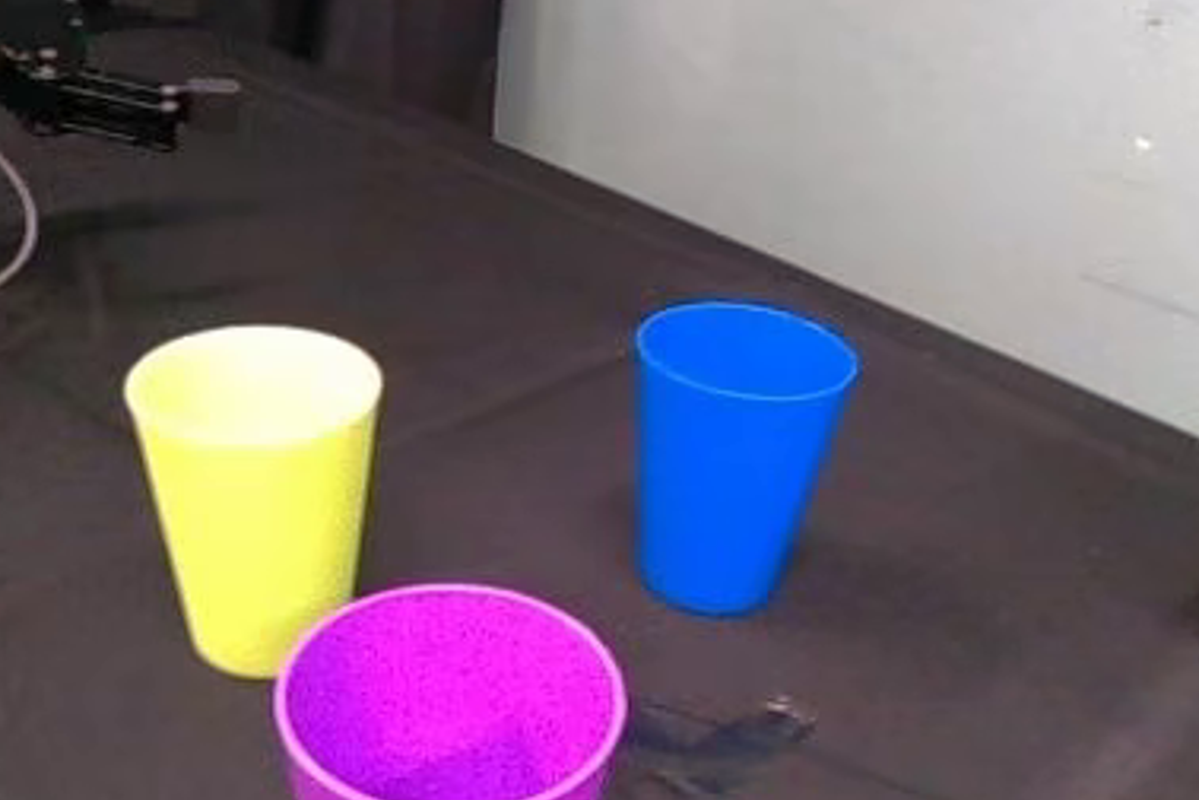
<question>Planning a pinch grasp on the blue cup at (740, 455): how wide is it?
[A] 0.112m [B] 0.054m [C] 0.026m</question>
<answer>[B]</answer>
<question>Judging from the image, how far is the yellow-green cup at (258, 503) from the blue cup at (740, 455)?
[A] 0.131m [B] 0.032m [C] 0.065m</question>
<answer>[A]</answer>
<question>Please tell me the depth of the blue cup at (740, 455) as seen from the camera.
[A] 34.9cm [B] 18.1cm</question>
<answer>[A]</answer>
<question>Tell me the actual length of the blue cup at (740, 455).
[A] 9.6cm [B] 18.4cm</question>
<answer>[A]</answer>
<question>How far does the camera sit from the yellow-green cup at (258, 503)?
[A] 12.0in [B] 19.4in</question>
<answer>[A]</answer>
